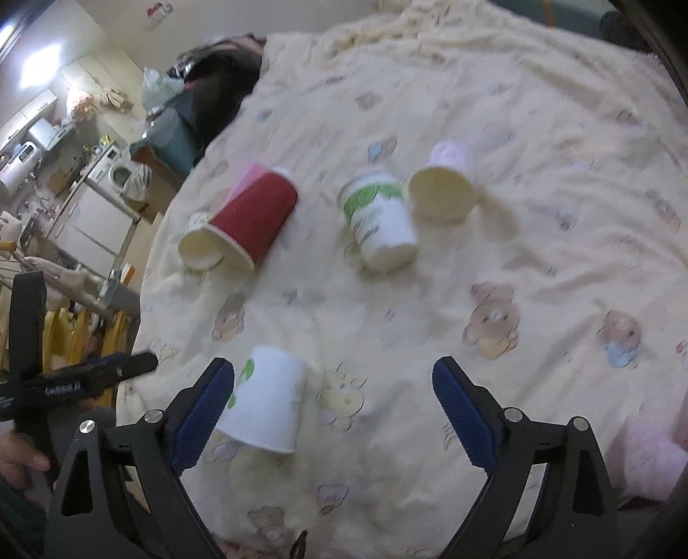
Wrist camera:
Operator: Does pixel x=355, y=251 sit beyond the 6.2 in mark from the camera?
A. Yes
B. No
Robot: A
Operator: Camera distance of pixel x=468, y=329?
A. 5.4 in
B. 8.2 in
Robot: B
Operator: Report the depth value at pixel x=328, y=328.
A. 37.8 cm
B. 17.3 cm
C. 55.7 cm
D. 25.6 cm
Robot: D
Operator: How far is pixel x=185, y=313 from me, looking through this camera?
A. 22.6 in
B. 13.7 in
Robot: B
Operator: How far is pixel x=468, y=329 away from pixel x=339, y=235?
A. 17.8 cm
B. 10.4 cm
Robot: A
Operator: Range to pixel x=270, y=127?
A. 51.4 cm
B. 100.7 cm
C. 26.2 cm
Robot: A
